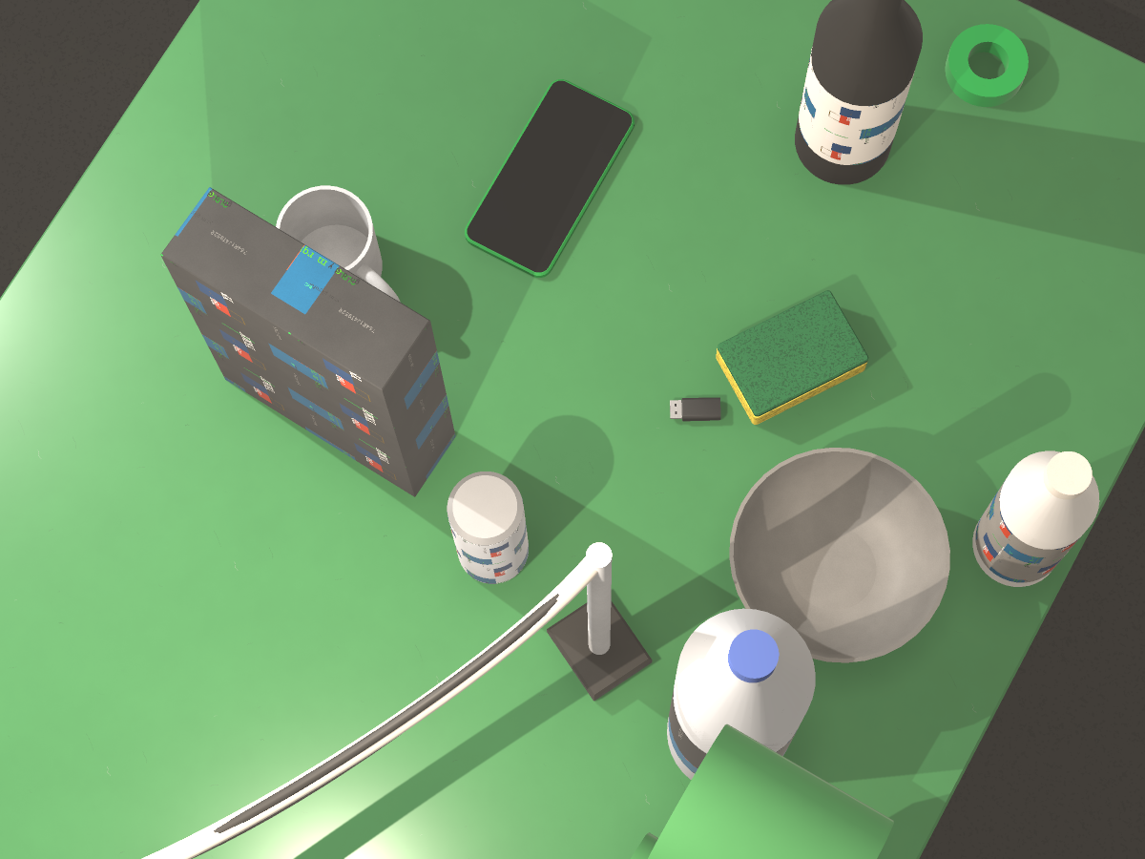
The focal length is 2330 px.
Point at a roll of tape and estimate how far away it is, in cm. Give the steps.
Position in the image: (993, 45)
Endpoints: (970, 103), (1002, 27)
Apparent span = √((1002 − 970)² + (103 − 27)²) = 82 px
Physical span ≈ 6.8 cm
Distance from the camera = focal length × physical span ÷ apparent span = 2330 × 6.8 ÷ 82 = 193.2 cm
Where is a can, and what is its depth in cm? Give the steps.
Position in the image: (489, 527)
Endpoints: (452, 533), (525, 521)
Apparent span = √((525 − 452)² + (533 − 521)²) = 74 px
Physical span ≈ 5.1 cm
Distance from the camera = focal length × physical span ÷ apparent span = 2330 × 5.1 ÷ 74 = 160.6 cm
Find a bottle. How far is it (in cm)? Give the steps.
Position in the image: (1036, 517)
Endpoints: (1001, 487), (1072, 546)
Apparent span = √((1072 − 1001)² + (546 − 487)²) = 92 px
Physical span ≈ 6.4 cm
Distance from the camera = focal length × physical span ÷ apparent span = 2330 × 6.4 ÷ 92 = 162.1 cm
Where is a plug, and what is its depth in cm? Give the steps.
Position in the image: (696, 408)
Endpoints: (670, 408), (719, 408)
Apparent span = 719 − 670 = 49 px
Physical span ≈ 3.8 cm
Distance from the camera = focal length × physical span ÷ apparent span = 2330 × 3.8 ÷ 49 = 180.7 cm
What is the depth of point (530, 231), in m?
1.805
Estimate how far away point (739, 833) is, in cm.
128.6
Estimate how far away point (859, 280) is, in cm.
179.9
